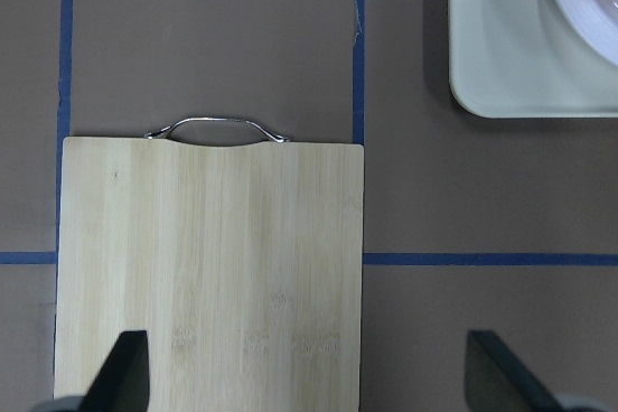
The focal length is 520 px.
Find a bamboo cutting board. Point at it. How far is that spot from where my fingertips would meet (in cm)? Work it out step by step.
Where the fingertips would meet: at (303, 345), depth ≈ 16.0 cm
Bamboo cutting board: at (223, 251), depth ≈ 41.6 cm
Ahead = object depth - fingertip depth = 41.6 - 16.0 = 25.6 cm
Right of the fingertips ≈ -4.4 cm
Down from the fingertips ≈ 1.7 cm
Straight-line distance = √(ahead² + right² + down²) = √(25.6² + (-4.4)² + 1.7²) = 26.0 cm
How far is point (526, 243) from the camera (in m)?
0.43
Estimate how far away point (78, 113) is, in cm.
42.9
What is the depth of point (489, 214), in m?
0.43
